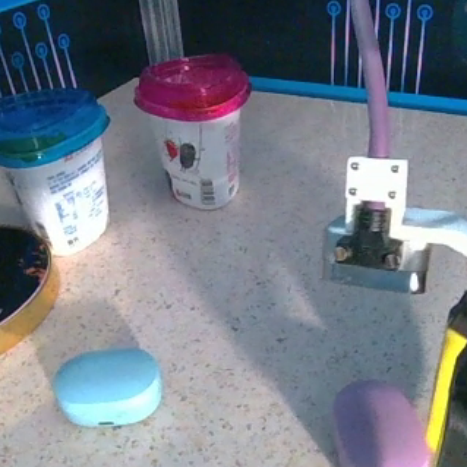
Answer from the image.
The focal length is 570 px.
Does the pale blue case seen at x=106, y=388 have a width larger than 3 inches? no
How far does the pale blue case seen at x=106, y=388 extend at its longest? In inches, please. 2.3
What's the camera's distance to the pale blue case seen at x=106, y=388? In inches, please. 12.0
